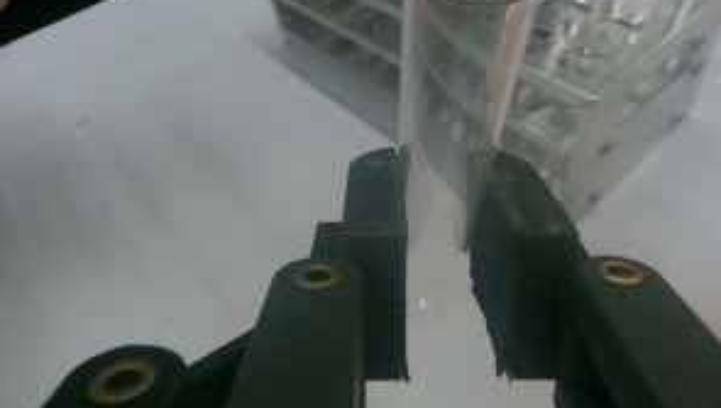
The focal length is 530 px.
* **the spot at (492,133) camera range:** 7.6 centimetres
* **sensor-to-metal rack at (565,28) distance:** 21.0 centimetres
* **closest between the spot at (692,301) and the spot at (619,294):** The spot at (619,294)
* **depth reading for the spot at (106,164):** 32.5 centimetres
